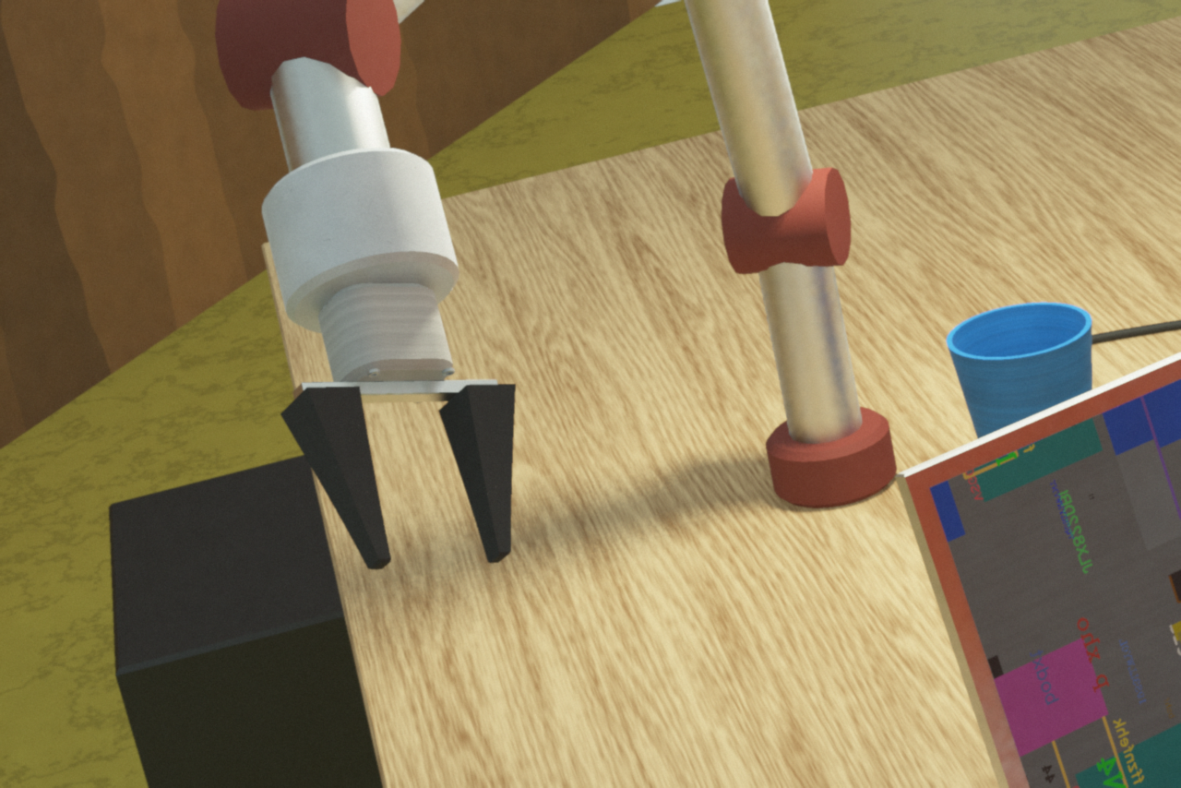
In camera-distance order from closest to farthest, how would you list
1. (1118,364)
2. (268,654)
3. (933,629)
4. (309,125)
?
(309,125)
(933,629)
(1118,364)
(268,654)

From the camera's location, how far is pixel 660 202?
7.356 feet

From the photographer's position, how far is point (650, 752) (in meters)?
1.438

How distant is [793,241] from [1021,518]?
0.434m

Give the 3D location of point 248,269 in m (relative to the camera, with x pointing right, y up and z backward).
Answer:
(-0.566, 0.205, -4.883)

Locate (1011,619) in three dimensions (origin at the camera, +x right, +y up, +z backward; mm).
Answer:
(171, -91, -1195)

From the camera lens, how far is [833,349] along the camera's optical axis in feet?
5.385

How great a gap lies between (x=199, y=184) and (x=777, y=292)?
3237 mm

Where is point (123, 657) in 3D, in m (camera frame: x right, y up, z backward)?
(-0.379, -0.214, -2.393)

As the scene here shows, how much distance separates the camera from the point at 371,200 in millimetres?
1156

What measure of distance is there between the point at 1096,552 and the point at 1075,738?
0.077 metres

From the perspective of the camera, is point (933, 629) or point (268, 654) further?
point (268, 654)

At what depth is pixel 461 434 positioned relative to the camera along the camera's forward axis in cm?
117.1

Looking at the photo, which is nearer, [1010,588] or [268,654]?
[1010,588]

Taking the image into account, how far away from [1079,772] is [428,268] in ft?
1.102

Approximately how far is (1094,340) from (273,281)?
71.5 cm

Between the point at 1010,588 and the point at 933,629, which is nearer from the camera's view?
the point at 1010,588

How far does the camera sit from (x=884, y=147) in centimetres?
225.6

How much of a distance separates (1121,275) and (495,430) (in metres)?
0.833

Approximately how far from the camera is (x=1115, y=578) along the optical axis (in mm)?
1215

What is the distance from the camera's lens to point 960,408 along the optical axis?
69.10 inches

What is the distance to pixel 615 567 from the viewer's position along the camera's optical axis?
164.5 cm

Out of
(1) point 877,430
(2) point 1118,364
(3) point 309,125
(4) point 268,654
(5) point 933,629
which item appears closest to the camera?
(3) point 309,125
